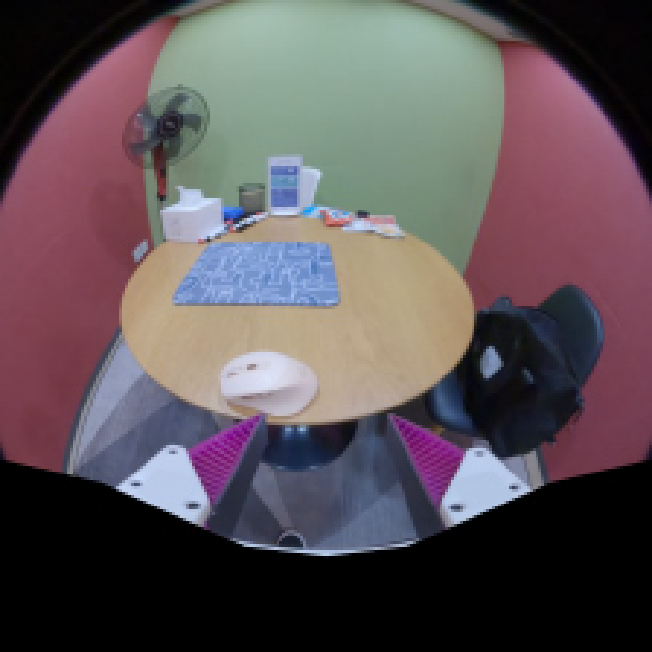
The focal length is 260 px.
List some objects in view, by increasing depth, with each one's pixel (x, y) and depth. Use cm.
1. white computer mouse: [269, 382], 25.1 cm
2. black backpack: [522, 388], 42.4 cm
3. blue patterned mouse pad: [228, 272], 47.4 cm
4. white tissue box: [199, 219], 55.3 cm
5. dark cup: [251, 199], 70.9 cm
6. snack packet: [333, 216], 71.2 cm
7. snack packet: [385, 225], 75.0 cm
8. snack packet: [312, 211], 80.5 cm
9. black chair: [289, 446], 91.7 cm

